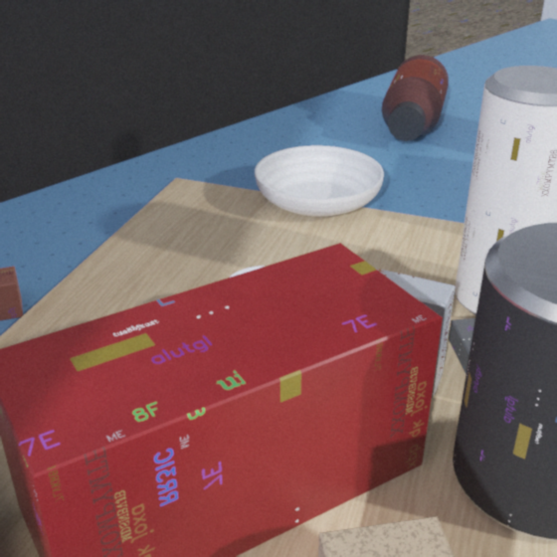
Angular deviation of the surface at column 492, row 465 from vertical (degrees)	0°
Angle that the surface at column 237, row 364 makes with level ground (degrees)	0°
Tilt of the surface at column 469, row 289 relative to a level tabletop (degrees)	90°
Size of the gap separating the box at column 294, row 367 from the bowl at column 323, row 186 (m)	0.159 m
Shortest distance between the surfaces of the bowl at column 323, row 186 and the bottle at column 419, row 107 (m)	0.069 m
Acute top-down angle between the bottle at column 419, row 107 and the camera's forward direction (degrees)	15°
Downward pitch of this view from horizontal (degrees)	32°
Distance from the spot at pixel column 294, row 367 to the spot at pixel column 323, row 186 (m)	0.327 m
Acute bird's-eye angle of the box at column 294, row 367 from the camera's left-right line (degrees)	31°
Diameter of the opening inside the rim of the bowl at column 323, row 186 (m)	0.090 m
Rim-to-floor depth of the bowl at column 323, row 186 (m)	0.022 m
